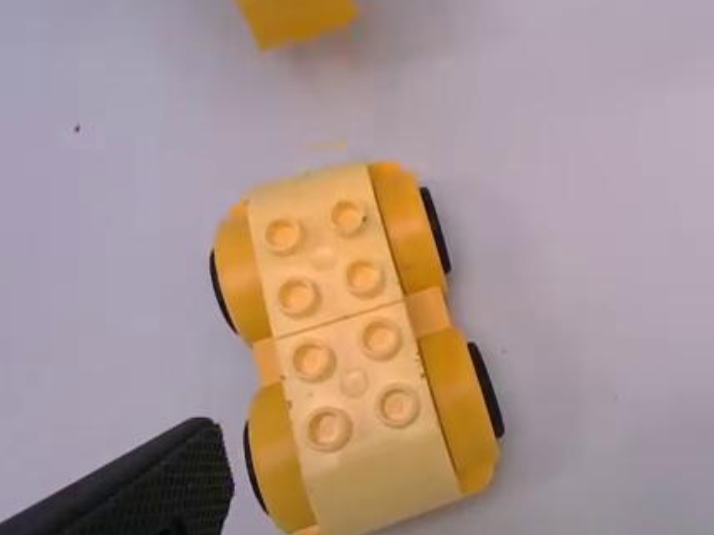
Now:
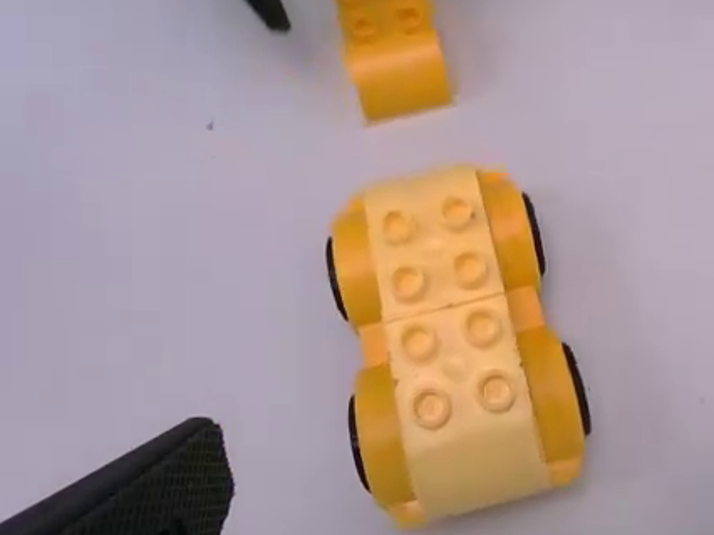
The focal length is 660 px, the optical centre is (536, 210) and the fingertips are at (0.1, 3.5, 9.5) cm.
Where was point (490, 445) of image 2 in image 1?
[393, 462]
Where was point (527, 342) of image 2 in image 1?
[429, 350]
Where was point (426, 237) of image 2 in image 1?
[316, 245]
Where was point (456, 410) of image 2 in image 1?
[356, 429]
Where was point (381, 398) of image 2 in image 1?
[275, 422]
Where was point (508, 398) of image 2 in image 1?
[411, 412]
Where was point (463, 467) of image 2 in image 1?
[366, 487]
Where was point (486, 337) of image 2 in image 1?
[385, 348]
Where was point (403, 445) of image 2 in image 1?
[300, 469]
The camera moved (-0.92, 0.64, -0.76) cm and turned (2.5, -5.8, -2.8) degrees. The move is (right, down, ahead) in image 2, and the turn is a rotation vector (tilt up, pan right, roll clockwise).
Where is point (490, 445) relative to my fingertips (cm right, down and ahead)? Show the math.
Match in image 1: (393, 462)
Lens distortion: small
Corrected for the turn = (393, 462) rotated by (-2.5, 5.8, 2.8) degrees = (447, 485)
Shift in x = 447 - 490 = -43 px
Pixels from centre = 447 - 536 = -89 px
Depth = (focal length * move right - pixels from centre * move ahead) / shift = (660 * (-0.92) - (-89) * (-0.76)) / (-43) = (-607.2 - 67.64) / (-43) = -674.84 / (-43) = 15.7 cm
Right of the camera = (x - centre x) * depth / focal length = (490 - 536) * 15.7 / 660 = -1.1 cm
Down from the camera = (y - centre y) * depth / focal length = (445 - 210) * 15.7 / 660 = 5.6 cm
Offset = (right, down, depth) - fingertips = (-1.1, 5.6, 15.7) - (0.1, 3.5, 9.5) = (-1.2, 2.1, 6.2) cm
Between the fingers? no
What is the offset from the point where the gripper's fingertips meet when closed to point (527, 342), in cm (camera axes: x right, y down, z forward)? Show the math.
Match in image 1: (429, 350)
Lens distortion: small
Corrected for the turn = (429, 350) rotated by (-2.5, 5.8, 2.8) degrees = (489, 375)
Shift in x = 489 - 527 = -38 px
Pixels from centre = 489 - 536 = -47 px
Depth = (focal length * move right - pixels from centre * move ahead) / shift = (660 * (-0.92) - (-47) * (-0.76)) / (-38) = (-607.2 - 35.72) / (-38) = -642.92 / (-38) = 16.9 cm
Right of the camera = (x - centre x) * depth / focal length = (527 - 536) * 16.9 / 660 = -0.2 cm
Down from the camera = (y - centre y) * depth / focal length = (342 - 210) * 16.9 / 660 = 3.4 cm
Offset = (right, down, depth) - fingertips = (-0.2, 3.4, 16.9) - (0.1, 3.5, 9.5) = (-0.3, -0.1, 7.4) cm
Between the fingers? no
